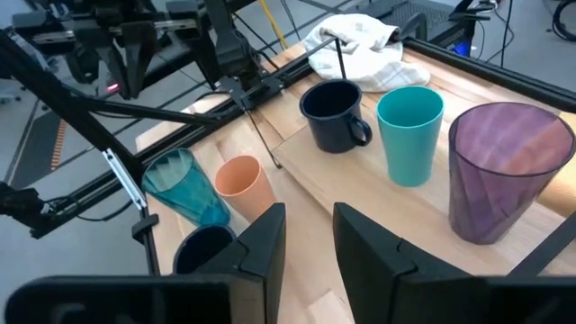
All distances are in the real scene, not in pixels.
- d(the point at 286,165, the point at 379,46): 40.5 cm
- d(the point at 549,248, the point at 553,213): 4.8 cm
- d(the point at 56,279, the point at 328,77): 71.3 cm
